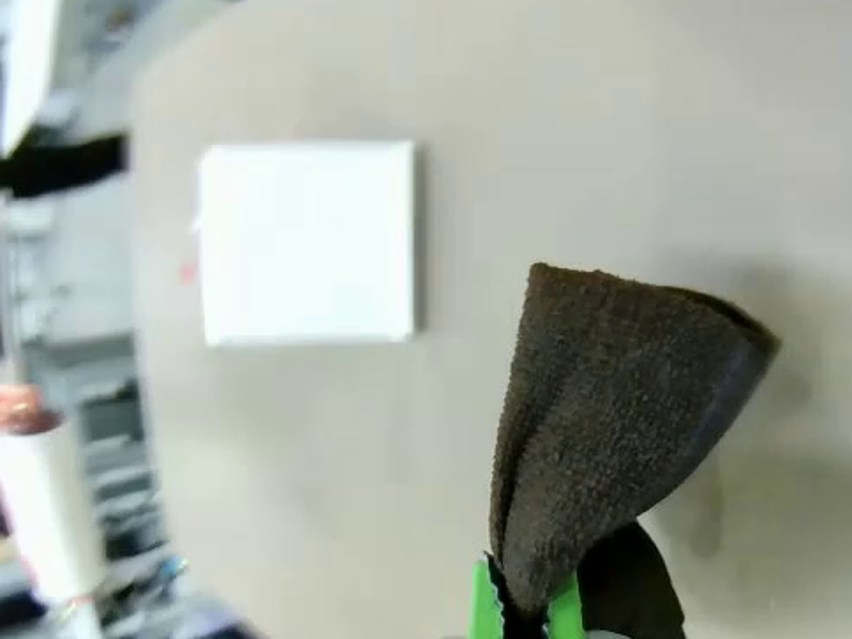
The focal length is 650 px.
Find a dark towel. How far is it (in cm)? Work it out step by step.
Position in the image: (632, 373)
Edge pixels: (569, 575), (660, 287)
Apparent size = √((660 − 569)² + (575 − 287)²) = 302 px
Actual size ≈ 6.1 cm
Depth = focal length × actual size ÷ apparent size = 650 × 6.1 ÷ 302 = 13.1 cm
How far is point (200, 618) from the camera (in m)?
1.984
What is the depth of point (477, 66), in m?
0.297
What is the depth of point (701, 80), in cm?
23.0
